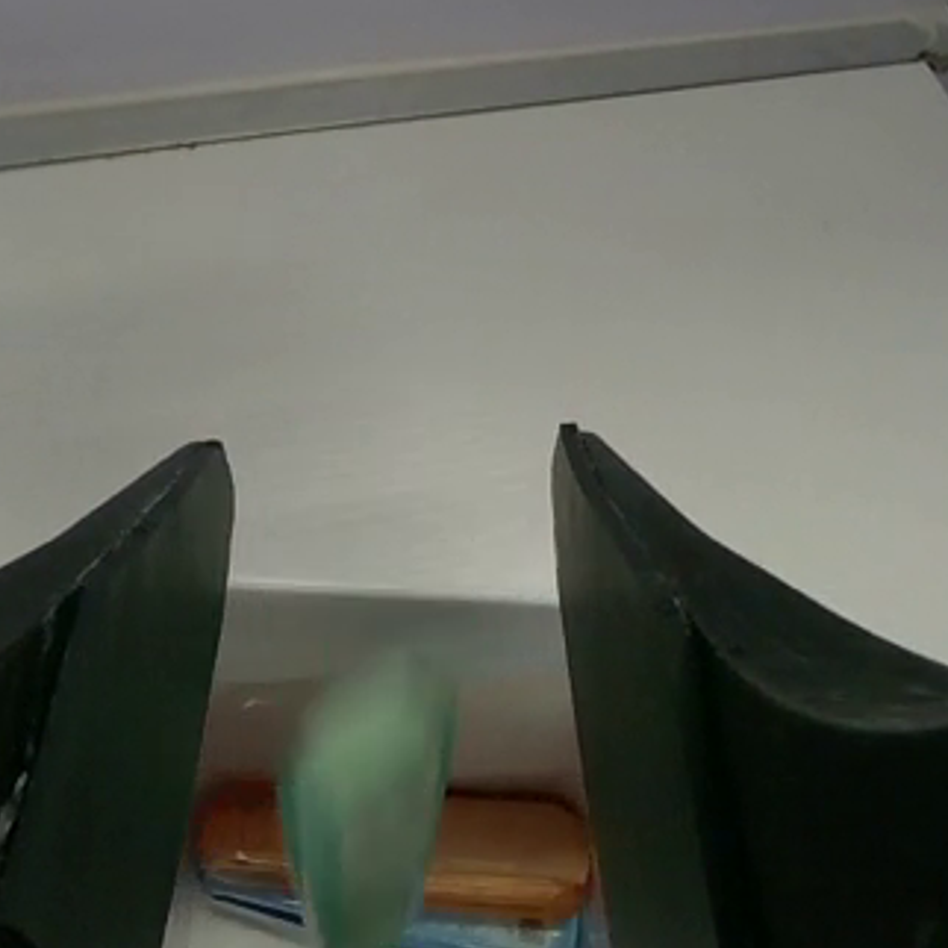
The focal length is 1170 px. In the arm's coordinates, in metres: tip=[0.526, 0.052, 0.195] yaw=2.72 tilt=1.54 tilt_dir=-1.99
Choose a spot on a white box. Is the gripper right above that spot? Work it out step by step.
White box: at (369, 643)
Going straight down, the gripper lands at: (374, 602)
Offset right in the picture ≈ -0.001 m
Offset up in the picture ≈ -0.004 m
Picture right, in the arm's axes = (cos(yaw), sin(yaw)) = (cos(2.72), sin(2.72)) = (-0.912, 0.409)
Picture up, in the arm's axes = (-sin(yaw), cos(yaw)) = (-0.409, -0.912)
Move = offset right × picture right + offset up × picture up = -0.001 × (-0.912, 0.409) + (-0.004) × (-0.409, -0.912) = (0.003, 0.003) m
New position = tip + move = (0.526, 0.052) + (0.003, 0.003) = (0.529, 0.055) m
Length of the move = √(0.003² + 0.003²) = 0.004 m
Lined up (within 0.02 m)? 0.004 < 0.02, so yes
